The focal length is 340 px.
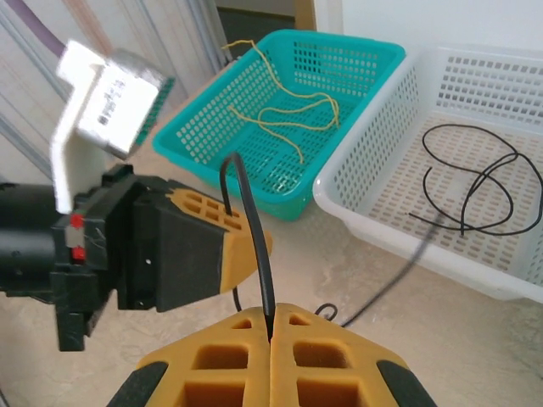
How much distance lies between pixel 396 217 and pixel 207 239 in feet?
1.136

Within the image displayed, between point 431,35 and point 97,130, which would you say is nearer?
point 97,130

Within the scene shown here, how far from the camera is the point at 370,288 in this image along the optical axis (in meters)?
0.405

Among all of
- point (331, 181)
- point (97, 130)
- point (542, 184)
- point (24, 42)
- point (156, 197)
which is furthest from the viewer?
point (24, 42)

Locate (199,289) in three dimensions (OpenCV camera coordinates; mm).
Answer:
(-36, 46, 173)

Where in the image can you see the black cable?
(253, 229)

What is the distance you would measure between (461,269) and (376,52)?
1.273 ft

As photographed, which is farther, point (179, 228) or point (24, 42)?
point (24, 42)

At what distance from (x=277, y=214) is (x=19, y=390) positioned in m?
0.399

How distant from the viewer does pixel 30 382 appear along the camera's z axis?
0.425 metres

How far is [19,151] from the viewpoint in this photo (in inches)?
23.28

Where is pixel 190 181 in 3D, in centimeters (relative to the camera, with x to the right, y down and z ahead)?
(-13.8, -3.4, 58.3)

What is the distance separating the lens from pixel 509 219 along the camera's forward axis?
41.1cm

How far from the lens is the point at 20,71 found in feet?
1.805

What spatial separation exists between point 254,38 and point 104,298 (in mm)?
2685

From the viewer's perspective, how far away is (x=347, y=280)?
1.367 feet

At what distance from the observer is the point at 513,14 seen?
481 mm

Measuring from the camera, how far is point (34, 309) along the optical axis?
49.2 centimetres
